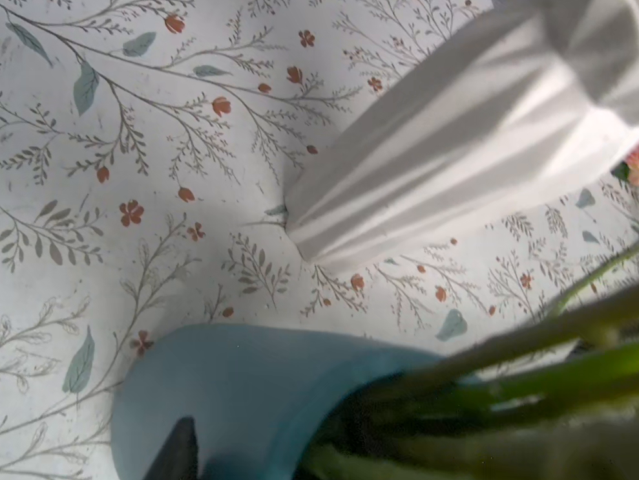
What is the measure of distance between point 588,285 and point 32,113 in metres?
0.499

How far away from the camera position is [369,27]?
1.349 feet

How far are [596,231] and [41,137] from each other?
1.683 ft

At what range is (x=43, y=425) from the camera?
9.42 inches

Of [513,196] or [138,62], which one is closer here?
[513,196]

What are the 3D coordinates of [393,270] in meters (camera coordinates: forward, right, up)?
(0.363, 0.057, -0.021)

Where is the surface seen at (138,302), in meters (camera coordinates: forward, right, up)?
(0.273, -0.117, -0.037)

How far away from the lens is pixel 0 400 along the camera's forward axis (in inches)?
9.13

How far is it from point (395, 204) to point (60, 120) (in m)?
0.227

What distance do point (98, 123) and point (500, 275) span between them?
0.352m

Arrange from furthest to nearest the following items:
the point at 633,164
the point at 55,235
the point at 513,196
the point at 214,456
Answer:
the point at 633,164 → the point at 55,235 → the point at 513,196 → the point at 214,456

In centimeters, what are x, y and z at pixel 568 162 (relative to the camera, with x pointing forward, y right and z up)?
(16.3, 8.7, 2.7)

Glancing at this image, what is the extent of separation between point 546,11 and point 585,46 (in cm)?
1.9

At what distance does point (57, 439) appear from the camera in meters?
0.241

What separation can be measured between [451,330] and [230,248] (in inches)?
7.52

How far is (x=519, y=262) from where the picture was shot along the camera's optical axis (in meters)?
0.425

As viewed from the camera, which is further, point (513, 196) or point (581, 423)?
point (513, 196)

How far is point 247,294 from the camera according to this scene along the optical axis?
30.6cm

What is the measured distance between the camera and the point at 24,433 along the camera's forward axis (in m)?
0.235

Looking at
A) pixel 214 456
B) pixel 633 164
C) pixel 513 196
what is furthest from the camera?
pixel 633 164

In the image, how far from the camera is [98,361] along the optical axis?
0.257 m

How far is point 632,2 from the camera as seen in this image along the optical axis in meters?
0.123

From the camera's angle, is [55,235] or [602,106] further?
[55,235]
